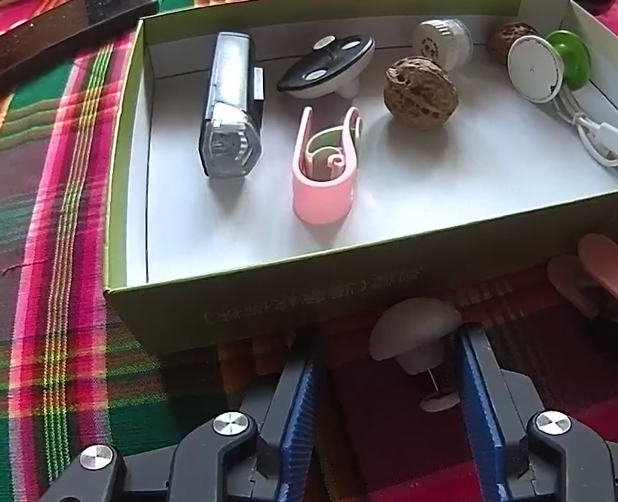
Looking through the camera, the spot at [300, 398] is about 96 millimetres away.
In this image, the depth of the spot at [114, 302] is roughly 102 millimetres.
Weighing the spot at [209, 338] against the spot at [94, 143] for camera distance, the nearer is the spot at [209, 338].
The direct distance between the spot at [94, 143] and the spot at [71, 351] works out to 98 millimetres.
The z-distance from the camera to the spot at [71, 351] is 132 millimetres.
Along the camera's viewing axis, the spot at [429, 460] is 112 millimetres out.
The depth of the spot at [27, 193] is 170 millimetres.
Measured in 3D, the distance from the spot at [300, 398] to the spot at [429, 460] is 45 millimetres.
